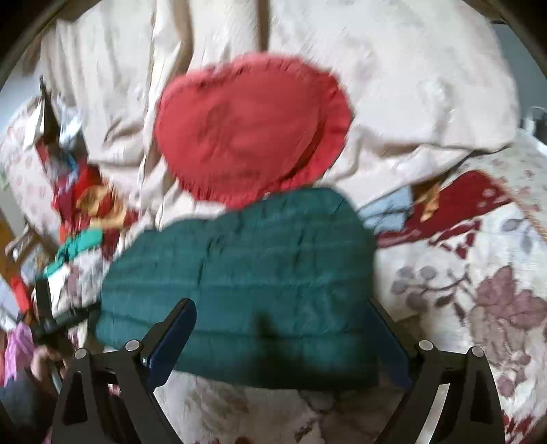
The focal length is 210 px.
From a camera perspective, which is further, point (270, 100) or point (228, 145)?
point (228, 145)

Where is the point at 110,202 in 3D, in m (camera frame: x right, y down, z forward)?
(-0.687, -0.163, 0.669)

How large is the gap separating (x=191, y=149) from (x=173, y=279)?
0.969 ft

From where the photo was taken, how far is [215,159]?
0.390 m

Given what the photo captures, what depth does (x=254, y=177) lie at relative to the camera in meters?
0.411

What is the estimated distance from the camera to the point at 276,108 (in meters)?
0.330

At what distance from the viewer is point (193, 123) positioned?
35.7 cm

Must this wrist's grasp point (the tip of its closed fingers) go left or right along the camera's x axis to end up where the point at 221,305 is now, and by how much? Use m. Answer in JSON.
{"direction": "left", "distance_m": 0.049}

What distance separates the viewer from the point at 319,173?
40.7 cm

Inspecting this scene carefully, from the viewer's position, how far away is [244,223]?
307 mm

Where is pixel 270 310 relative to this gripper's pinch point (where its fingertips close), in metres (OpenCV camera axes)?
(-0.005, 0.019, 0.034)

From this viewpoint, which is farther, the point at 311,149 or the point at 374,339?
the point at 311,149

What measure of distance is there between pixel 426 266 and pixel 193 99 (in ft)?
1.649

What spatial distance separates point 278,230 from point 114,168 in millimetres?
762

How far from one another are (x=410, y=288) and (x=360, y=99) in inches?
14.76

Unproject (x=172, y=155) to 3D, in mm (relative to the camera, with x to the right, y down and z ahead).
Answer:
(-233, -195, 409)

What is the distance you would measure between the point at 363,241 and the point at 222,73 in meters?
0.384

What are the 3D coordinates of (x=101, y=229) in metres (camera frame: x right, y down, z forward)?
(-0.650, -0.044, 0.590)

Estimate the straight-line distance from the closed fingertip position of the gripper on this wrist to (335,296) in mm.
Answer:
59

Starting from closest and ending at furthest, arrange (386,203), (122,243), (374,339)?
(374,339), (386,203), (122,243)

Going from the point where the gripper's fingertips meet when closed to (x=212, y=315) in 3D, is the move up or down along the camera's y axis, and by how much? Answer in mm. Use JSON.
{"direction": "down", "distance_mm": 28}

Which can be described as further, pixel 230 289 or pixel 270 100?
pixel 270 100

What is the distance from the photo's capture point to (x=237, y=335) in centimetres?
15.3

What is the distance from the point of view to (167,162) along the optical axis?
1.403ft

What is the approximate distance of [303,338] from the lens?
5.47 inches

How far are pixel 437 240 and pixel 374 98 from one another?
307 mm

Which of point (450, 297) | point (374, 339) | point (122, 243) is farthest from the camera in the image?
point (122, 243)
